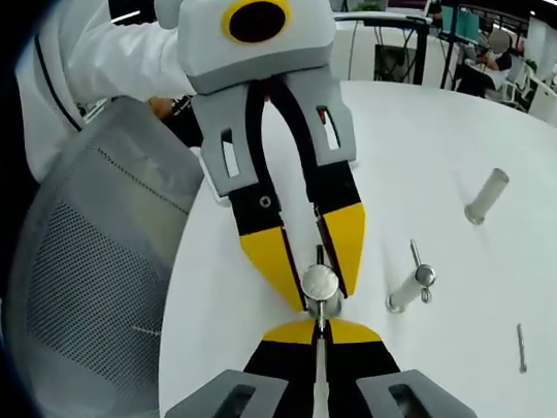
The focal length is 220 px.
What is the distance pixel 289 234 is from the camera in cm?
20.1

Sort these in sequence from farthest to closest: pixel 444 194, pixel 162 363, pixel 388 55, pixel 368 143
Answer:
pixel 388 55, pixel 368 143, pixel 444 194, pixel 162 363

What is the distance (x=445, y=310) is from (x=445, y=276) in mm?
31

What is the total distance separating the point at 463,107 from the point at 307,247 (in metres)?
0.451

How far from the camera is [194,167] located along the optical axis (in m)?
0.285

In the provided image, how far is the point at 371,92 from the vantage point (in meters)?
0.362

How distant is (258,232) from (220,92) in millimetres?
79

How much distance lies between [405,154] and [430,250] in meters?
0.136

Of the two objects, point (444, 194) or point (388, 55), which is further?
point (388, 55)

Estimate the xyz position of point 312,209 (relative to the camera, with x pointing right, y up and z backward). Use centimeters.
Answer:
(3.3, 0.0, -21.3)

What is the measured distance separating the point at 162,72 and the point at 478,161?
1.287 feet

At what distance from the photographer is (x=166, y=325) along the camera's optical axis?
0.167 m

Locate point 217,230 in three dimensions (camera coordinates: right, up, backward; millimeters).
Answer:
(-64, -22, -222)

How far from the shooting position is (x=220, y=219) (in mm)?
231

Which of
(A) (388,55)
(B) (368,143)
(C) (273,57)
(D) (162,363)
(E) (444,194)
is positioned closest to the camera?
(C) (273,57)

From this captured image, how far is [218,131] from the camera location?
10.6cm

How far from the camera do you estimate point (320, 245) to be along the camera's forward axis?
17.6cm

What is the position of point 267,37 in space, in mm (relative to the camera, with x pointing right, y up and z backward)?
(-8, 74, -73)

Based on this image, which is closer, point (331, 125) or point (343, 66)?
point (331, 125)

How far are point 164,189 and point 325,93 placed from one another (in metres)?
0.224

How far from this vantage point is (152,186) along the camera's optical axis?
0.237 meters

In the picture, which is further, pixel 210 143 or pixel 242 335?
pixel 242 335

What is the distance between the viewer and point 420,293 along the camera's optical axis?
0.098 metres
